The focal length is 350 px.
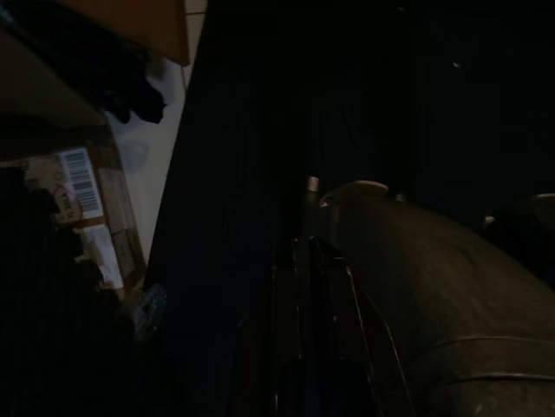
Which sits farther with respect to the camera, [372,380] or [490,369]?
[490,369]

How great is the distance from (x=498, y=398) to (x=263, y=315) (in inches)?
2.39

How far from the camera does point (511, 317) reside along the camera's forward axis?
0.332 ft

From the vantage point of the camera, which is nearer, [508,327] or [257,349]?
[257,349]

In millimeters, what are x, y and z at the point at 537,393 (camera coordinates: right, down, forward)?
(62, 44, 85)

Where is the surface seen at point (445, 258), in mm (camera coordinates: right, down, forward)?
(57, 17, 122)

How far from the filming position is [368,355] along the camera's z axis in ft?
0.220

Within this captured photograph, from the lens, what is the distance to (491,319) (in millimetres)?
100

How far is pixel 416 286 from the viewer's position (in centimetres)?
11.7

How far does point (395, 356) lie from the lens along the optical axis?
2.70 inches

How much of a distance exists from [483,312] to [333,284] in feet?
0.172

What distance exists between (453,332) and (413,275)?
25mm

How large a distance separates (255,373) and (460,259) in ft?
0.288

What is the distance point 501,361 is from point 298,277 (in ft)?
0.186

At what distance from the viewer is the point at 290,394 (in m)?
0.066

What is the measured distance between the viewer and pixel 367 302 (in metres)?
0.079

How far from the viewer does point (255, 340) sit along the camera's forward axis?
2.83 inches

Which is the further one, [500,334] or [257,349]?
[500,334]

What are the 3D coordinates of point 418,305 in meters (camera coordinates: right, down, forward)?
(0.044, 0.031, 0.111)

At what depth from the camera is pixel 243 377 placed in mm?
66
